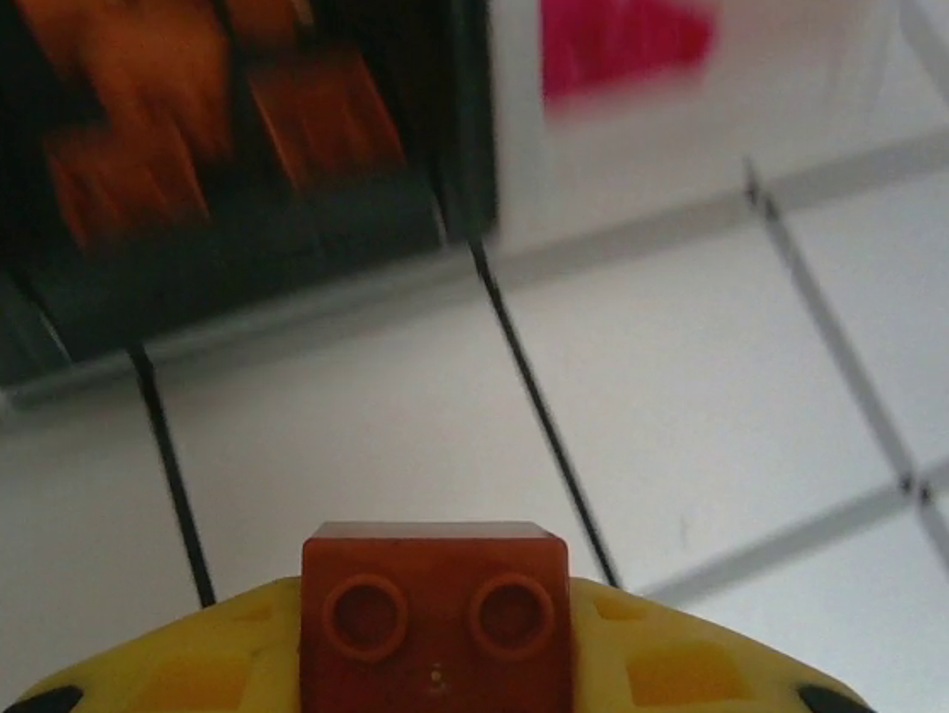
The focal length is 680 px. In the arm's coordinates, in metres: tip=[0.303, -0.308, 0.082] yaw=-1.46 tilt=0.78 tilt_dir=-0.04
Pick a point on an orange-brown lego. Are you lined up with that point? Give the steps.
Orange-brown lego: at (432, 642)
Where the gripper would land if it went straight down: (418, 616)
Offset right in the picture ≈ -0.002 m
Offset up in the picture ≈ -0.002 m
Picture right, in the arm's axes = (cos(yaw), sin(yaw)) = (cos(-1.46), sin(-1.46)) = (0.111, -0.994)
Picture up, in the arm's axes = (-sin(yaw), cos(yaw)) = (0.994, 0.111)
Move = offset right × picture right + offset up × picture up = -0.002 × (0.111, -0.994) + (-0.002) × (0.994, 0.111) = (-0.002, 0.002) m
Goal = tip + move = (0.303, -0.308) + (-0.002, 0.002) = (0.301, -0.306) m
Distance to move = √((-0.002)² + 0.002²) = 0.003 m
Lined up (within 0.02 m)? 0.003 < 0.02, so yes
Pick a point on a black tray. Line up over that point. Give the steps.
Black tray: at (261, 249)
Where the gripper would land if it went straight down: (418, 616)
Offset right in the picture ≈ -0.029 m
Offset up in the picture ≈ 0.076 m
Picture right, in the arm's axes = (cos(yaw), sin(yaw)) = (cos(-1.46), sin(-1.46)) = (0.111, -0.994)
Picture up, in the arm's axes = (-sin(yaw), cos(yaw)) = (0.994, 0.111)
Move = offset right × picture right + offset up × picture up = -0.029 × (0.111, -0.994) + 0.076 × (0.994, 0.111) = (0.072, 0.037) m
Goal = tip + move = (0.303, -0.308) + (0.072, 0.037) = (0.375, -0.271) m
Distance to move = √(0.072² + 0.037²) = 0.081 m
Lined up to begin with (within 0.02 m)? 0.081 ≥ 0.02, so no
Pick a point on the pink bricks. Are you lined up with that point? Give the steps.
Pink bricks: at (616, 29)
Where the gripper would land if it went straight down: (418, 616)
Offset right in the picture ≈ 0.069 m
Offset up in the picture ≈ 0.163 m
Picture right, in the arm's axes = (cos(yaw), sin(yaw)) = (cos(-1.46), sin(-1.46)) = (0.111, -0.994)
Picture up, in the arm's axes = (-sin(yaw), cos(yaw)) = (0.994, 0.111)
Move = offset right × picture right + offset up × picture up = 0.069 × (0.111, -0.994) + 0.163 × (0.994, 0.111) = (0.170, -0.050) m
Goal = tip + move = (0.303, -0.308) + (0.170, -0.050) = (0.473, -0.358) m
Distance to move = √(0.170² + (-0.050)²) = 0.177 m
Lined up (within 0.02 m)? 0.177 ≥ 0.02, so no
